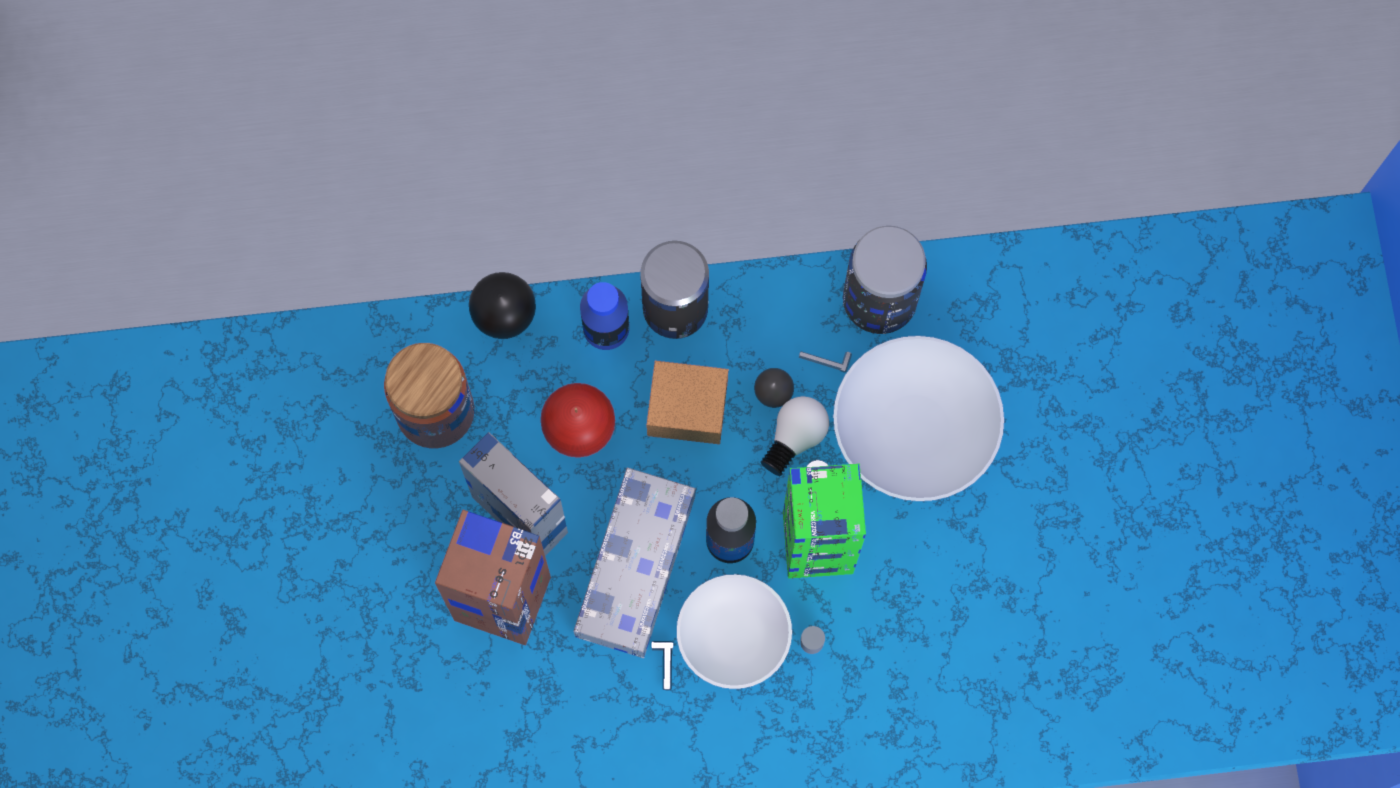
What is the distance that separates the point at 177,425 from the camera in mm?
2565

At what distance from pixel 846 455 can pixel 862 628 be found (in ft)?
0.556

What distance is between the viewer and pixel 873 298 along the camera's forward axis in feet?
8.145

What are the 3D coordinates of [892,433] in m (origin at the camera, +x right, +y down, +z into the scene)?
(0.191, 0.039, 2.561)

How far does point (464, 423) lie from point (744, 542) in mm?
305

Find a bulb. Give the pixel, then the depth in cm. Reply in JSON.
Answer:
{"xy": [796, 432], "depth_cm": 251.8}

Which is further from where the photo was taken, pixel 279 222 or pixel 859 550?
pixel 279 222

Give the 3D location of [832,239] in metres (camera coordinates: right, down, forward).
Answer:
(0.173, -0.202, 3.375)

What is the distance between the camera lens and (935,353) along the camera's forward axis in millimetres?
2557

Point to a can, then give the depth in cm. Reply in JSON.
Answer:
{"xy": [675, 289], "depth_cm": 247.6}

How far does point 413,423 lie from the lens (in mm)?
2462

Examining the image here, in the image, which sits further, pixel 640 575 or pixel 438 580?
pixel 640 575

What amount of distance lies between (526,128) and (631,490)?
101.8cm

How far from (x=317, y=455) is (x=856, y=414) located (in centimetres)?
53.6

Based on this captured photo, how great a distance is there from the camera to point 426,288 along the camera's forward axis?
3356 millimetres

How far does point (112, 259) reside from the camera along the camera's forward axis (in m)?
3.364

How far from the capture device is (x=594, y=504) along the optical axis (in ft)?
8.353

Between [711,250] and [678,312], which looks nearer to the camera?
[678,312]

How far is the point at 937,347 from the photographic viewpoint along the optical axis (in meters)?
2.551
